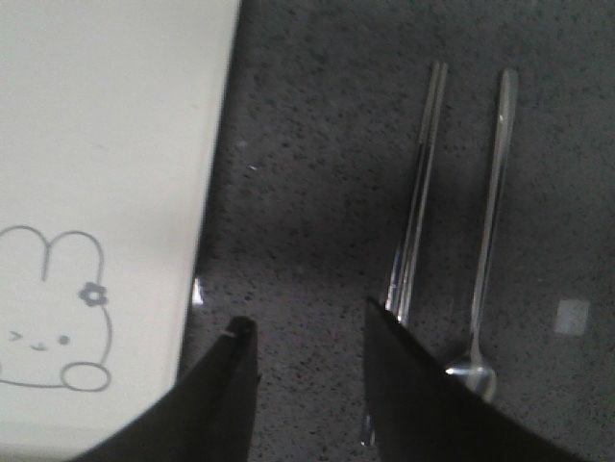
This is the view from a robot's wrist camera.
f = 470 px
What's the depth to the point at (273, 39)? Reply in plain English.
The range from the camera to the point at (273, 39) is 21.3 cm.
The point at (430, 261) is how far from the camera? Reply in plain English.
The point at (430, 261) has a depth from the camera of 23.3 cm.
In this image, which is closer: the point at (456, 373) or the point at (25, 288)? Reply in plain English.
In this photo, of the point at (456, 373) and the point at (25, 288), the one closer to the camera is the point at (25, 288).
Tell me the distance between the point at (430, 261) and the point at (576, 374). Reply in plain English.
The 3D distance between the point at (430, 261) and the point at (576, 374) comes to 10.3 cm.
